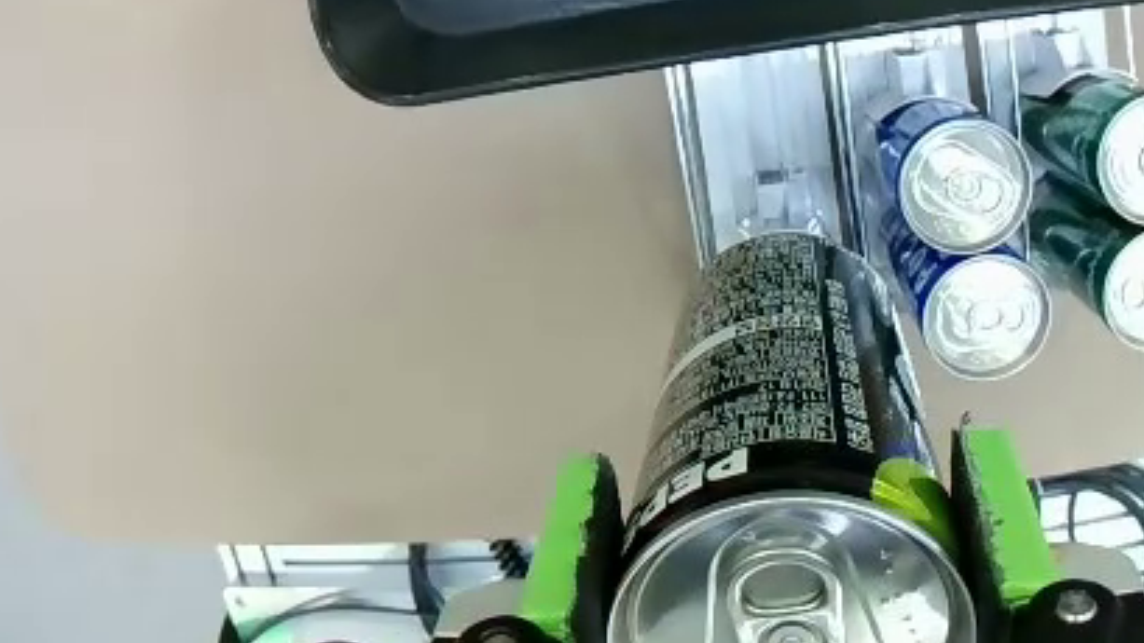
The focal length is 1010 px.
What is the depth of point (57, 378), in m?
0.551
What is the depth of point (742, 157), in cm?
50.7
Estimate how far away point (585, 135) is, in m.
0.514
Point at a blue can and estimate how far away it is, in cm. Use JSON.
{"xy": [983, 308], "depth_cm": 38.0}
